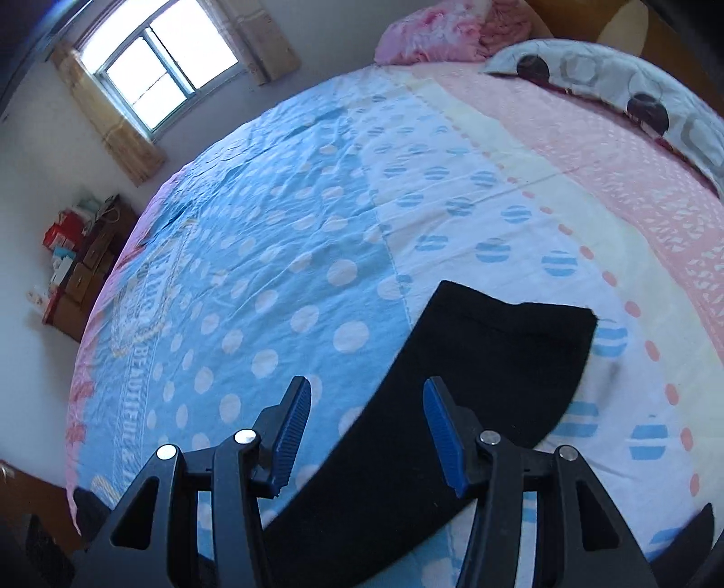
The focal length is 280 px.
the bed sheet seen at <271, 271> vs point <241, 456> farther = the bed sheet seen at <271, 271>
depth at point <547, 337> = 0.149 meters
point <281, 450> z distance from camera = 0.075 meters
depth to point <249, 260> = 0.337 meters
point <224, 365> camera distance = 0.263 meters
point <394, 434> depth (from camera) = 0.162 meters
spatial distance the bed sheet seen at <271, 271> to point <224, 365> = 0.119 meters
